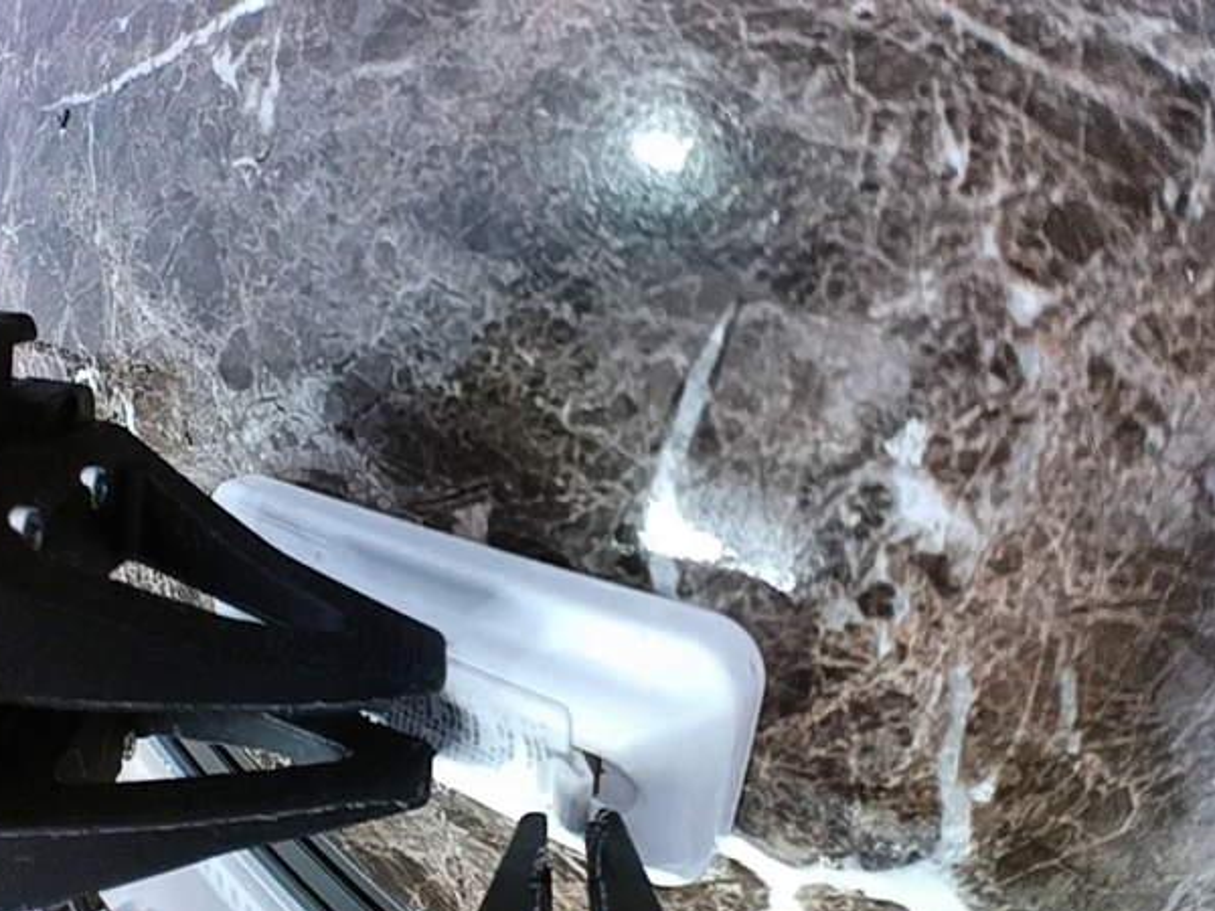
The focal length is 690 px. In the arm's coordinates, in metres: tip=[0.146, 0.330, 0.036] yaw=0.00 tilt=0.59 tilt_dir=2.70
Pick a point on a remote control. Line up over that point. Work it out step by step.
Remote control: pixel (513, 717)
Spot straight below the gripper: (574, 833)
Gap right in the picture ≈ -0.012 m
Gap up in the picture ≈ 0.015 m
Picture right, in the arm's axes = (cos(yaw), sin(yaw)) = (cos(0.00), sin(0.00)) = (1.000, 0.000)
Picture up, in the arm's axes = (-sin(yaw), cos(yaw)) = (0.000, 1.000)
Move = gap right × picture right + gap up × picture up = -0.012 × (1.000, 0.000) + 0.015 × (0.000, 1.000) = (-0.012, 0.015) m
New position = tip + move = (0.146, 0.330) + (-0.012, 0.015) = (0.134, 0.345) m
Distance to move = √((-0.012)² + 0.015²) = 0.019 m
Already lined up (within 0.02 m)? 0.019 < 0.02, so yes
